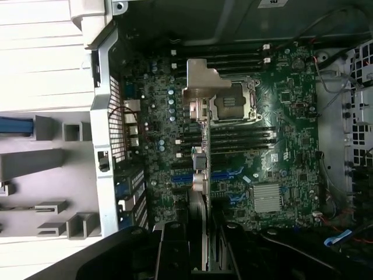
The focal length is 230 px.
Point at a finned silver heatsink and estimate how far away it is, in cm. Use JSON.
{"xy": [268, 198], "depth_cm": 36.5}
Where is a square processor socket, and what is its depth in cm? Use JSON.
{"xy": [233, 104], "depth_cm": 36.1}
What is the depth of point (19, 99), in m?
0.381
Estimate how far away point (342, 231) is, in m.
0.359
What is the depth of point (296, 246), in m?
0.089
